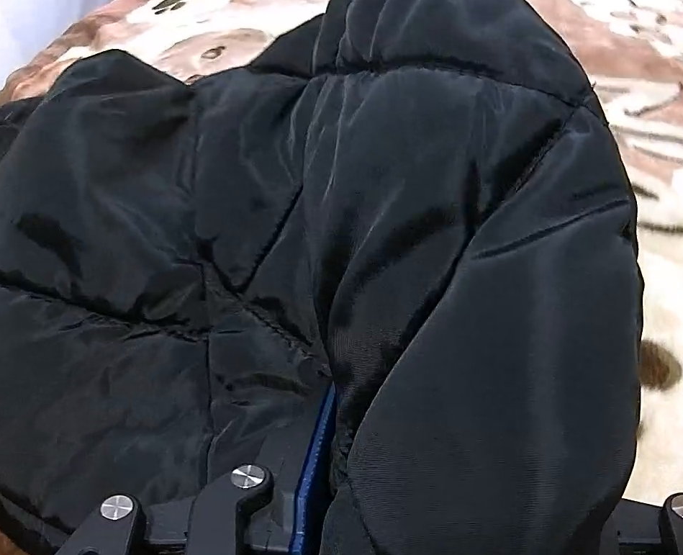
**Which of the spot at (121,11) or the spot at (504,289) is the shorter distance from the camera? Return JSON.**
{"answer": "spot at (504,289)"}

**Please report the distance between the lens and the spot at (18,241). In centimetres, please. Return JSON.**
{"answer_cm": 14.3}

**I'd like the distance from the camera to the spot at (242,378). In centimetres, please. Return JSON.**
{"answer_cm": 12.5}

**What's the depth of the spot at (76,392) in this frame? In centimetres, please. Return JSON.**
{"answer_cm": 12.5}

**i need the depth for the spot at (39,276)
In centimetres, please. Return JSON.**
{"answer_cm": 14.0}

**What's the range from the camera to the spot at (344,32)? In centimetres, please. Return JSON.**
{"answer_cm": 14.2}

